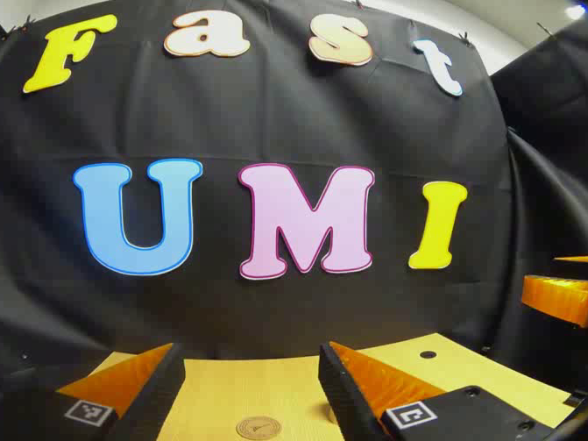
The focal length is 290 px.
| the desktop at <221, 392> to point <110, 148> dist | 75.5 cm |
